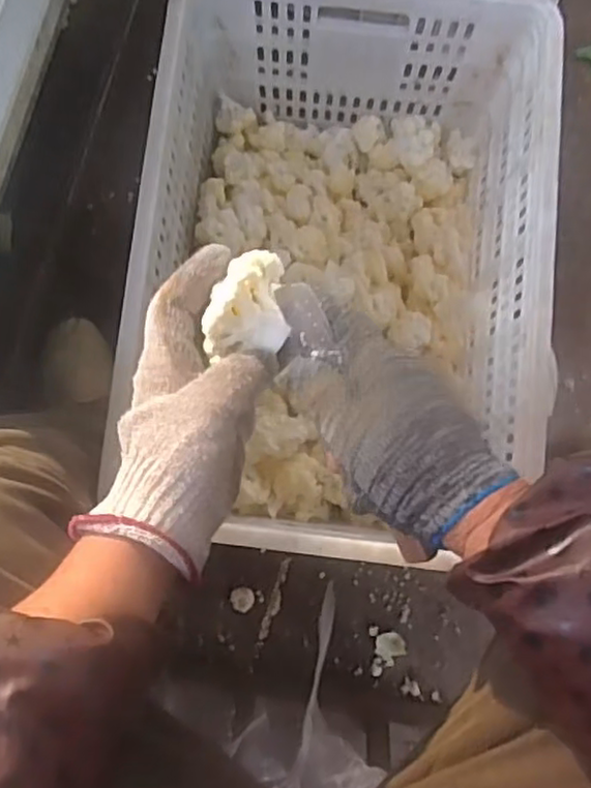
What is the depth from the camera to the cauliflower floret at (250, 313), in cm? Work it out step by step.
Opposite edges: (246, 251), (246, 352)
Physical size across the line of sight ≈ 5.6 cm
Apparent size = 352 - 251 = 101 px
Focal length ≈ 700 px
Depth = focal length · physical size / apparent size = 700 · 5.6 / 101 = 38.8 cm
